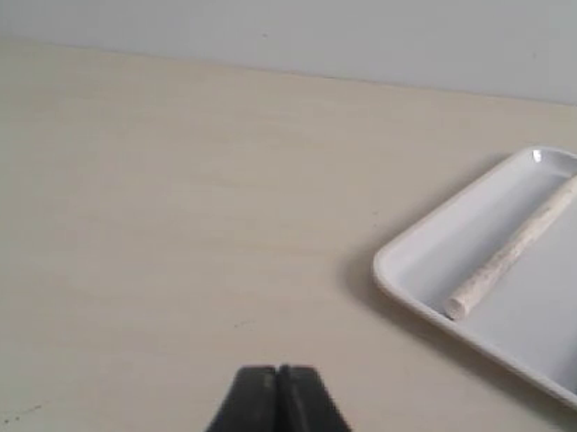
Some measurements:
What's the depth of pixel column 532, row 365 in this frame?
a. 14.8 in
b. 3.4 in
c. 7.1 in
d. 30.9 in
a
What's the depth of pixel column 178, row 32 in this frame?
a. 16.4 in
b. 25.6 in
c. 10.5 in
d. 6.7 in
b
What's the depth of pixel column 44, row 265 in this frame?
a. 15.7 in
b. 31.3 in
a
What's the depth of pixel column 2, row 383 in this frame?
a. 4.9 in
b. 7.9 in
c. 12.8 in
c
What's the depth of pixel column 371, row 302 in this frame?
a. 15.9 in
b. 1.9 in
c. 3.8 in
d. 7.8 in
a
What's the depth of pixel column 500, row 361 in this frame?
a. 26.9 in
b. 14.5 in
b
